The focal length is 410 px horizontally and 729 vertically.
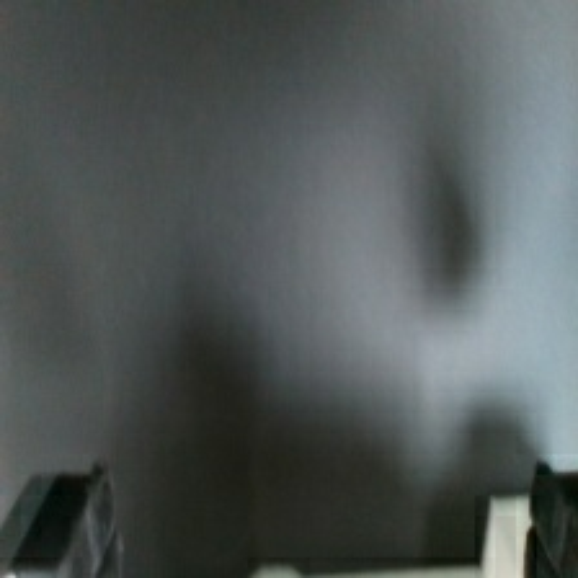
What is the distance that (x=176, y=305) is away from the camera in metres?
0.094

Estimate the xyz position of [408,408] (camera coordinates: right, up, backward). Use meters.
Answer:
(0.030, -0.018, -0.105)

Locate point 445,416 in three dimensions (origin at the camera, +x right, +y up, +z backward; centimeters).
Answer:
(3.9, -1.9, -10.6)

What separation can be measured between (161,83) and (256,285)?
0.031m

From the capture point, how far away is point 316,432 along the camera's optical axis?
0.105m

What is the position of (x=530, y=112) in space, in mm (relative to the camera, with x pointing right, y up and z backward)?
(50, 20, -87)

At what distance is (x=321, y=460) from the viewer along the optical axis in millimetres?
108

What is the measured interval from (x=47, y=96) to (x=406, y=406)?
0.294 feet

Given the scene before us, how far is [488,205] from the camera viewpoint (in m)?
0.092

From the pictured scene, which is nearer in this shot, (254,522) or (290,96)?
(290,96)

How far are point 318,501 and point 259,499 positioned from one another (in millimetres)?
16

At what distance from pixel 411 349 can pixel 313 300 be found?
26 mm

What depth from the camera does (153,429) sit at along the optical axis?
10.2 cm

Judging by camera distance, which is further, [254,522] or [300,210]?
[254,522]

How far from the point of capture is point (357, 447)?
10.7 cm

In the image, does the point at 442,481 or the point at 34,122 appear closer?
the point at 34,122

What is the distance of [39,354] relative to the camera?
3.74 inches

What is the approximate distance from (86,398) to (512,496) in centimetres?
11.3

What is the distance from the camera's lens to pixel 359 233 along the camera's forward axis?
0.301ft

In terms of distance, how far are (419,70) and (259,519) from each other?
0.076 metres

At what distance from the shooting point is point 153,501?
4.25 inches
